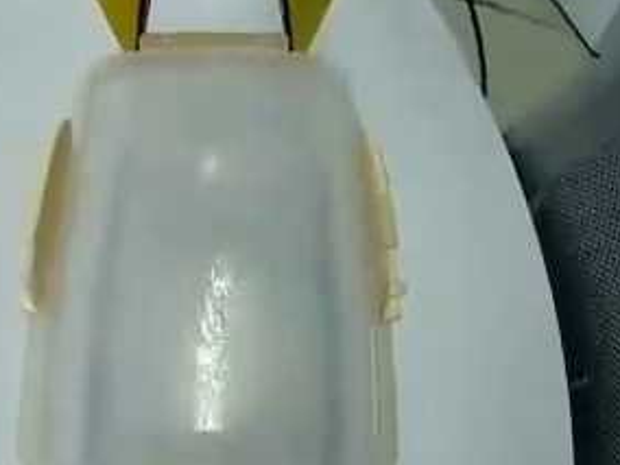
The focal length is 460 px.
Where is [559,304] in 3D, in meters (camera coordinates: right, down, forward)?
(0.157, 0.037, 0.255)

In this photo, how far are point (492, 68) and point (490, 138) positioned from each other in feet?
5.411

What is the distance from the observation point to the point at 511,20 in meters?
1.915

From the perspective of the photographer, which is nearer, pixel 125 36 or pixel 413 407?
pixel 125 36

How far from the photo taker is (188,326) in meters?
0.153

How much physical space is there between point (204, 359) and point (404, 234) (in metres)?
0.130

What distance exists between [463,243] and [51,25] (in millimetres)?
319

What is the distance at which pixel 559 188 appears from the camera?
10.71 inches

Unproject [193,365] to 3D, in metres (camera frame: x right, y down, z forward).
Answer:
(-0.039, 0.045, 0.147)

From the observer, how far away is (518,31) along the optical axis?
1878 millimetres

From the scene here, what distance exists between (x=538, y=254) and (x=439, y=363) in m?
0.098

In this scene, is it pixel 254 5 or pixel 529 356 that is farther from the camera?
pixel 254 5

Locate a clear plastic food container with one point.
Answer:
(212, 284)

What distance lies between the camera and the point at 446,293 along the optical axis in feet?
0.741

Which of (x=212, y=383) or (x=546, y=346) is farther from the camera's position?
(x=546, y=346)

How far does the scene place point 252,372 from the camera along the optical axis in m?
0.150

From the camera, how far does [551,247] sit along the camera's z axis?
269 millimetres

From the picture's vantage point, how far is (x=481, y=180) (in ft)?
0.874
